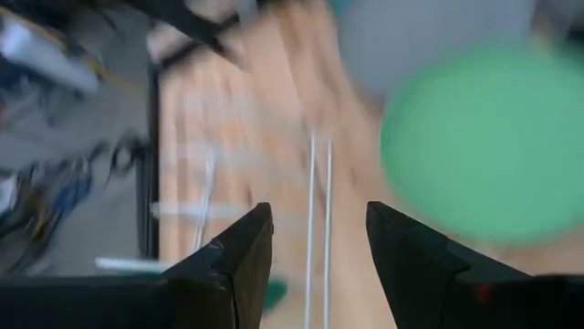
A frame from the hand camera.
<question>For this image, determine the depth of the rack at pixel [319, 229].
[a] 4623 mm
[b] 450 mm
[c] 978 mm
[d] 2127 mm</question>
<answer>[b]</answer>
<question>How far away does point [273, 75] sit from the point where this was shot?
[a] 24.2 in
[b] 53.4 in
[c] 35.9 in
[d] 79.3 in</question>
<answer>[a]</answer>
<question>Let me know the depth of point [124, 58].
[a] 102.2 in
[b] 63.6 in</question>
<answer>[a]</answer>
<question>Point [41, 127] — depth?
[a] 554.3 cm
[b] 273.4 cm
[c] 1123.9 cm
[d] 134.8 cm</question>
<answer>[b]</answer>
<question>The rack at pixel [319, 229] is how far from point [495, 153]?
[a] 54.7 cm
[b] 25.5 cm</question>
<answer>[b]</answer>
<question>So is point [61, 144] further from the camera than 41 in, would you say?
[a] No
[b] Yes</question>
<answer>[b]</answer>
